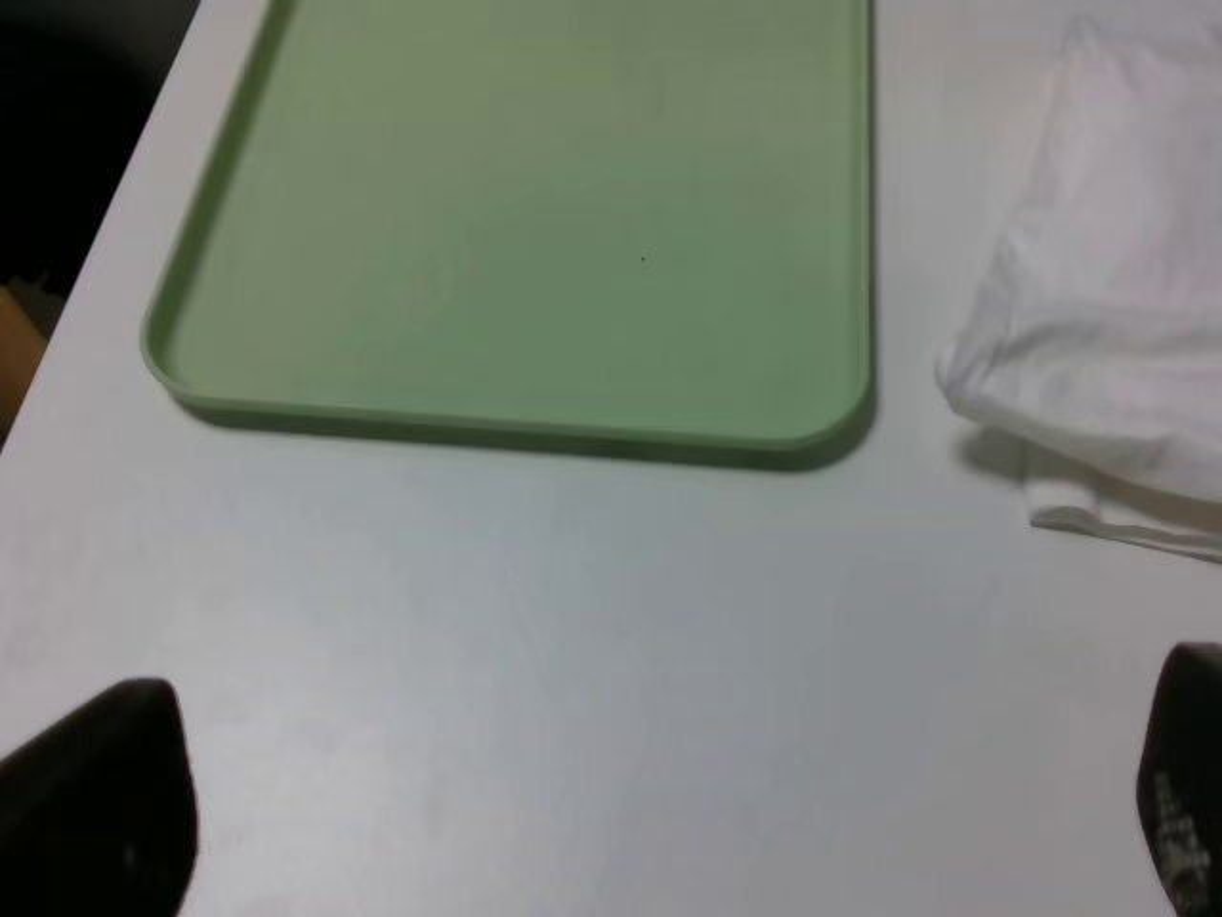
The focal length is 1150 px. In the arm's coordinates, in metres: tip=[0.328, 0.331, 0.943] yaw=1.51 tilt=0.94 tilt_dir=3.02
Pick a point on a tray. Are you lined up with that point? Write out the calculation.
Tray: at (514, 209)
Going straight down, the gripper lands: below the picture
Gap right in the picture ≈ -0.025 m
Gap up in the picture ≈ 0.284 m
Picture right, in the arm's axes = (cos(yaw), sin(yaw)) = (cos(1.51), sin(1.51)) = (0.061, 0.998)
Picture up, in the arm's axes = (-sin(yaw), cos(yaw)) = (-0.998, 0.061)
Move = gap right · picture right + gap up · picture up = -0.025 · (0.061, 0.998) + 0.284 · (-0.998, 0.061) = (-0.285, -0.008) m
Target = tip + move = (0.328, 0.331) + (-0.285, -0.008) = (0.043, 0.323) m
Distance to move = √((-0.285)² + (-0.008)²) = 0.285 m
Lined up (within 0.02 m)? 0.285 ≥ 0.02, so no
